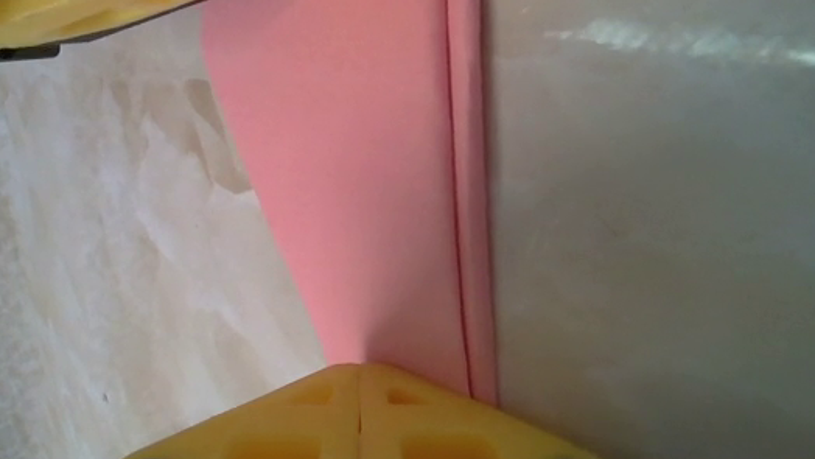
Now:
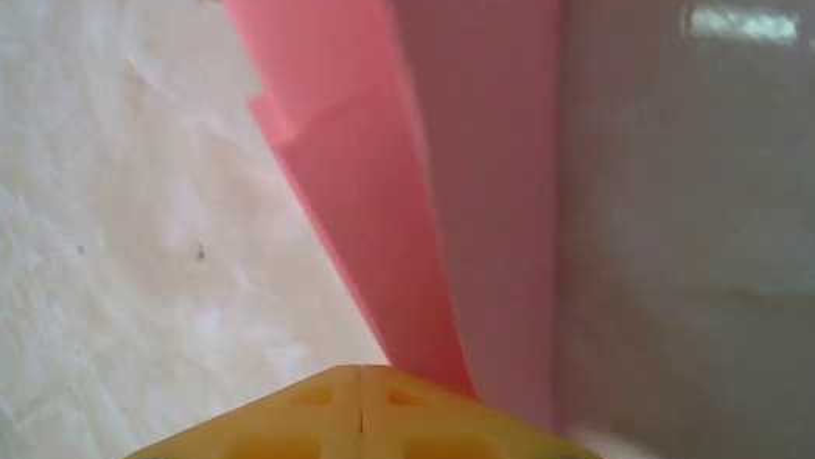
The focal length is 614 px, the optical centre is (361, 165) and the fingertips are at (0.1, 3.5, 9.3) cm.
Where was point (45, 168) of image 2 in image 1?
[72, 306]
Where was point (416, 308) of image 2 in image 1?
out of view
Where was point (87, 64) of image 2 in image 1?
[104, 215]
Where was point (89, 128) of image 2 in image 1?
[107, 278]
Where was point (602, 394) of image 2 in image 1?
out of view
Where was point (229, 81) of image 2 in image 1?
[240, 274]
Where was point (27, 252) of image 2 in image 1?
[56, 379]
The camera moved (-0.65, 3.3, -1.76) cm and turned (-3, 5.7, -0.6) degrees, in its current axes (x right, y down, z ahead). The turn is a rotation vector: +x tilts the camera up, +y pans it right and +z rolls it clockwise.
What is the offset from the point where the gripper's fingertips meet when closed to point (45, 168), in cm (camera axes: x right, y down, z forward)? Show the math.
Same point in image 1: (72, 306)
Lens distortion: small
Without the rotation = (72, 306) rotated by (3, -5.7, 0.6) degrees = (-4, 276)
Disparity in y = 276 − 168 = 108 px
Pixels from centre = 276 − 165 = 111 px
Depth = (focal length × move down − pixels from centre × move ahead) ÷ disparity = (614 × 3.3 − 111 × (-1.76)) ÷ 108 = (2026.2 − (-195.36)) ÷ 108 = 2221.56 ÷ 108 = 20.6 cm
Right of the camera = (x − centre x) × depth ÷ focal length = (45 − 361) × 20.6 ÷ 614 = -10.6 cm
Down from the camera = (y − centre y) × depth ÷ focal length = (168 − 165) × 20.6 ÷ 614 = 0.1 cm
From the fingertips = (right, down, depth) − fingertips = (-10.6, 0.1, 20.6) − (0.1, 3.5, 9.3) = (-10.7, -3.4, 11.3) cm
Between the fingers? no
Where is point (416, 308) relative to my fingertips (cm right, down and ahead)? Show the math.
Same point in image 1: out of view, so can't triangulate
Estimated depth ≈ 9.3 cm
Right of the camera = (x − centre x) × depth ÷ focal length = (416 − 361) × 9.3 ÷ 614 = 0.8 cm
Down from the camera = (y − centre y) × depth ÷ focal length = (308 − 165) × 9.3 ÷ 614 = 2.2 cm
From the fingertips = (right, down, depth) − fingertips = (0.8, 2.2, 9.3) − (0.1, 3.5, 9.3) = (0.7, -1.3, 0.0) cm
Between the fingers? maybe
